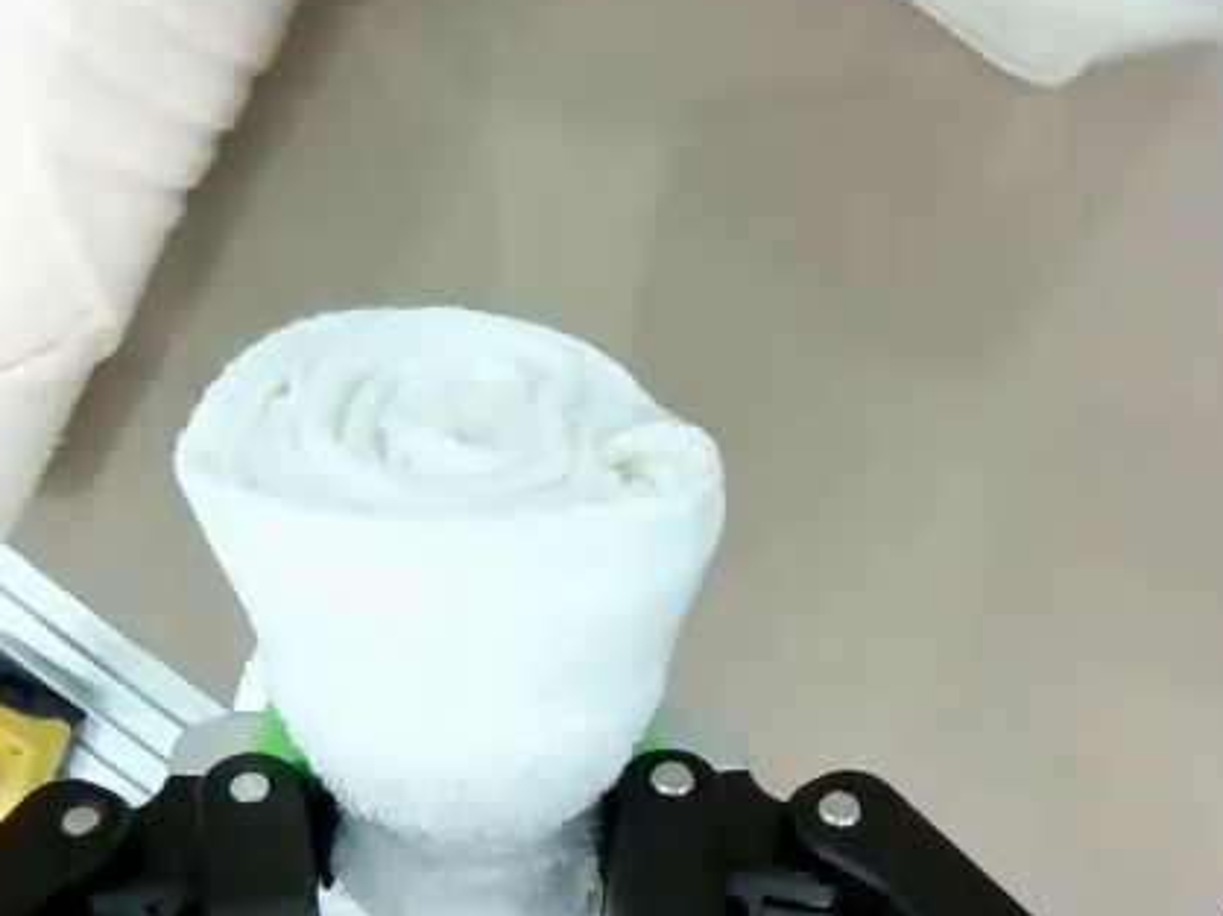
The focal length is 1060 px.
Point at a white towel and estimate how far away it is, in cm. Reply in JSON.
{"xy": [457, 525], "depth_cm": 9.4}
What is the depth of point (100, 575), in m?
0.355
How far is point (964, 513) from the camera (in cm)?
29.8
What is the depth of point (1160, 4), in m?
0.165
